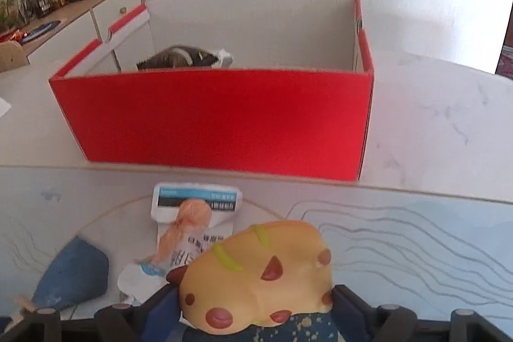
<question>Which would hide a smaller part of the camera image when carried close to the lens, the red cardboard box at (289, 108) or the soft yellow toy?
(a) the red cardboard box
(b) the soft yellow toy</question>
<answer>(b)</answer>
<question>If your backpack had only a little room left, which would be easier to squeeze in: the red cardboard box at (289, 108) or the soft yellow toy?
(a) the soft yellow toy
(b) the red cardboard box</question>
<answer>(a)</answer>
